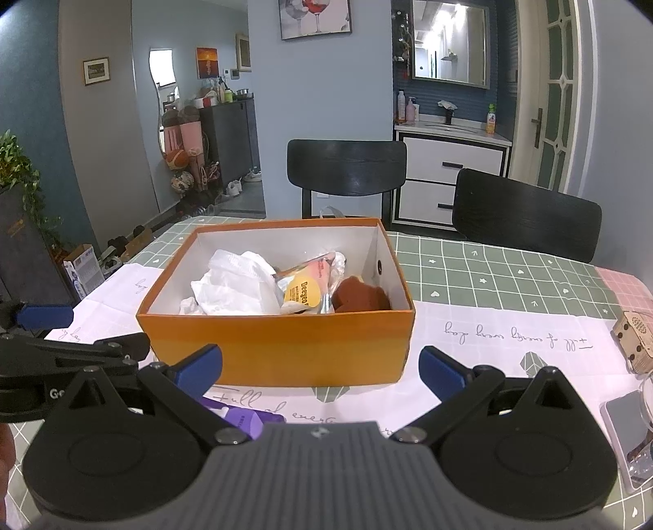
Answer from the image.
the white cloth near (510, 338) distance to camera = 38.1 centimeters
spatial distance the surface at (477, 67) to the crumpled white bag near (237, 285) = 245.8 centimeters
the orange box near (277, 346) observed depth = 30.2 centimeters
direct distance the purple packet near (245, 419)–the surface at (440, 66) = 248.9 centimeters
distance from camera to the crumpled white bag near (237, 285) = 36.6 centimeters
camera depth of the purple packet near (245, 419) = 23.4 centimeters
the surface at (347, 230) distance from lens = 46.2 centimeters
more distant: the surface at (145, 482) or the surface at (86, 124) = the surface at (86, 124)
